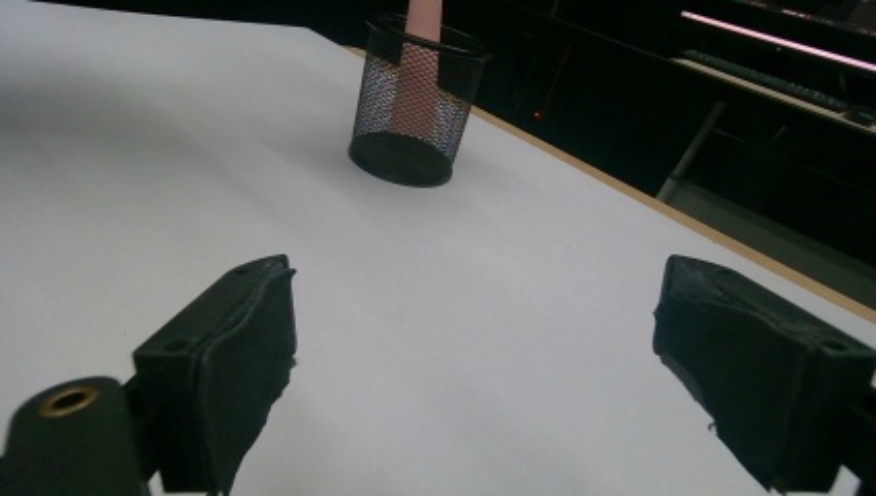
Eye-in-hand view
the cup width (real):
7.6 centimetres.
